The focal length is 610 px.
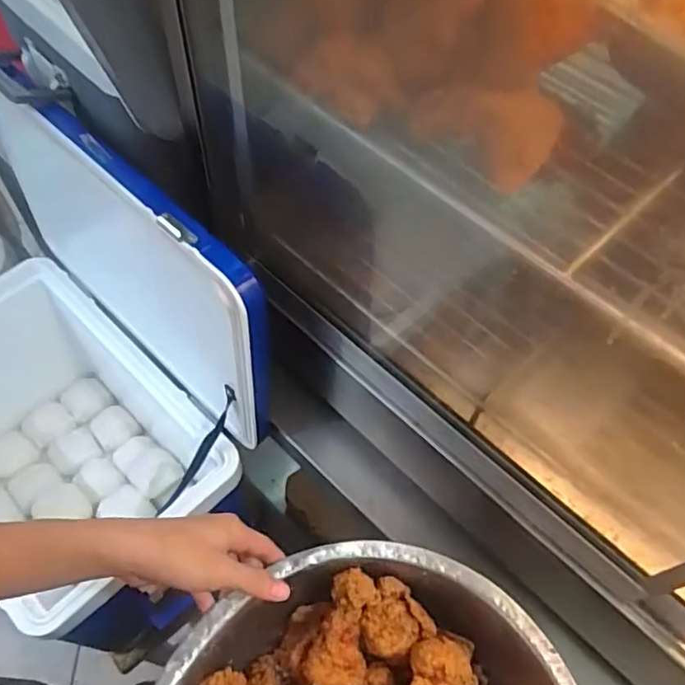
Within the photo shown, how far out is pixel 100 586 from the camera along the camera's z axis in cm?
66.1

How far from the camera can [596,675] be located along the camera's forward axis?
63.4 centimetres

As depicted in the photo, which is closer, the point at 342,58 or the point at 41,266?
the point at 342,58

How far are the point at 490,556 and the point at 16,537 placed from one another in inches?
19.91

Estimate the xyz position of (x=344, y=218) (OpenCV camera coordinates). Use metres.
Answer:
(0.001, -0.137, 0.688)

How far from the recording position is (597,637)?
0.644 meters

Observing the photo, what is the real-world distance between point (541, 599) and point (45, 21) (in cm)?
80.3

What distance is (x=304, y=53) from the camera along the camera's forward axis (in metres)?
0.538

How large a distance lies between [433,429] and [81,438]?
0.719 m

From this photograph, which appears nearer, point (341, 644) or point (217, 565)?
point (217, 565)

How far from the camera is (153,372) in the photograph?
84.1cm

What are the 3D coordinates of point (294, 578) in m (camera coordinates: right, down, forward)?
(-0.049, 0.235, 0.589)

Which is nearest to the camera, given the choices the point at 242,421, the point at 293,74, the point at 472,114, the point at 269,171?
the point at 472,114

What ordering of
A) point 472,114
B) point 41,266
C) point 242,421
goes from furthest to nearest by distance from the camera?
point 41,266 → point 242,421 → point 472,114

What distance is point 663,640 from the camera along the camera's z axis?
1.724ft

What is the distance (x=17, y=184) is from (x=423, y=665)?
1027 mm

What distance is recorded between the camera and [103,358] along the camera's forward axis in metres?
1.097

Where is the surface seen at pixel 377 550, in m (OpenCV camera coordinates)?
(0.031, 0.192, 0.550)

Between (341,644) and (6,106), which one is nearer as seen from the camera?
(341,644)

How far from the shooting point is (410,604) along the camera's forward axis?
0.568 metres

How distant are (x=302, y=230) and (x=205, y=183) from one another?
12.0cm

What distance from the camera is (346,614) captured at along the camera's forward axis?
53.1 centimetres

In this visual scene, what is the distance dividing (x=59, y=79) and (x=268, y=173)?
9.24 inches
